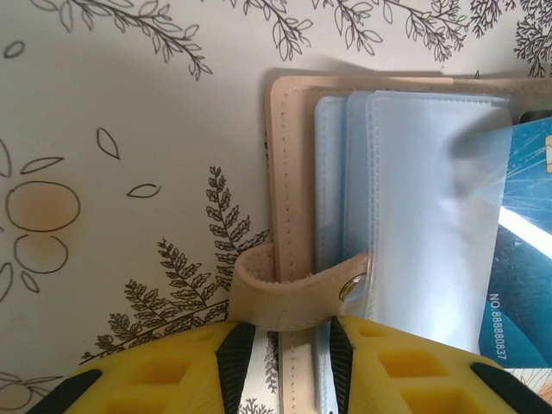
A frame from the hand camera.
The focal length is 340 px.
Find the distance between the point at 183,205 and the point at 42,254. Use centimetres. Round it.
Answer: 3
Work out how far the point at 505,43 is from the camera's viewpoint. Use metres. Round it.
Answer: 0.11
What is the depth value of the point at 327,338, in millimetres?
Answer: 95
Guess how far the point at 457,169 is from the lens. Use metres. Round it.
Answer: 0.09
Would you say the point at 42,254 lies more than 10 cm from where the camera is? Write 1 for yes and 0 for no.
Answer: 0
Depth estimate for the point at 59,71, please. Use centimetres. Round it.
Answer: 6
